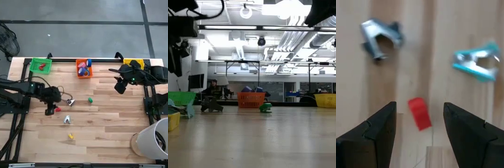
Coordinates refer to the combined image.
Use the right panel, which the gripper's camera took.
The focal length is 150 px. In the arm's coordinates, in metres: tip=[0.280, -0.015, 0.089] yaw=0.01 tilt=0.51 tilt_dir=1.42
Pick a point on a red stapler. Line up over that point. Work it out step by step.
Red stapler: pixel (419, 113)
Where the gripper would land: (410, 110)
Error right in the picture ≈ 0.010 m
Error up in the picture ≈ -0.003 m
Picture right, in the arm's axes = (cos(yaw), sin(yaw)) = (cos(0.01), sin(0.01)) = (1.000, 0.010)
Picture up, in the arm's axes = (-sin(yaw), cos(yaw)) = (-0.010, 1.000)
Move = error right * picture right + error up * picture up = 0.010 * (1.000, 0.010) + (-0.003) * (-0.010, 1.000) = (0.010, -0.003) m
New position = tip + move = (0.280, -0.015) + (0.010, -0.003) = (0.290, -0.018) m
Length of the move = sqrt(0.010^2 + (-0.003)^2) = 0.010 m
Lined up already (within 0.02 m)? 0.010 < 0.02, so yes
